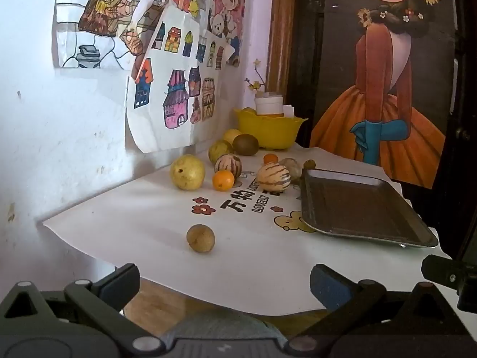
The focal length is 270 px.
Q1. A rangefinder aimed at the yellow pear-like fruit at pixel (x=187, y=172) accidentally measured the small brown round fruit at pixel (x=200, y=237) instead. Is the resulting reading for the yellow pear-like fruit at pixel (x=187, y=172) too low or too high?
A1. Too low.

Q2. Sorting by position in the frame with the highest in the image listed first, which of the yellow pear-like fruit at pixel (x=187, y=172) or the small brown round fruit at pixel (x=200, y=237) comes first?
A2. The yellow pear-like fruit.

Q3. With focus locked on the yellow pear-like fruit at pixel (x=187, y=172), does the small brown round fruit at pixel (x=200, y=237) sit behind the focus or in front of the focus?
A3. In front of the focus.

